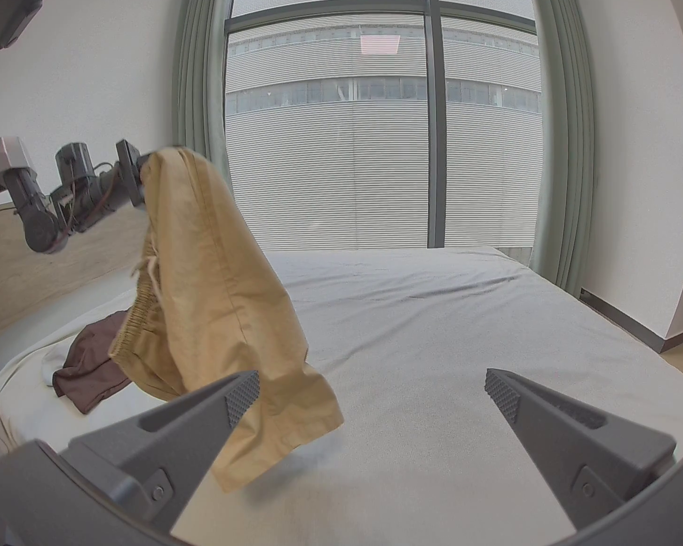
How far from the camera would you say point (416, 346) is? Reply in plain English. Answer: It's roughly 22.5 in from the lens.
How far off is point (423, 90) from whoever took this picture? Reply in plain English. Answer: Approximately 48.4 in.
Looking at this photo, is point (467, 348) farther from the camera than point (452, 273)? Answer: No
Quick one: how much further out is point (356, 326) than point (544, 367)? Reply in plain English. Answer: About 10.9 in.
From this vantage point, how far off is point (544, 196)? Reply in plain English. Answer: I'd say 44.8 in.
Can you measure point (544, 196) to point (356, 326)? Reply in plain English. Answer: Around 55.7 in, point to point.
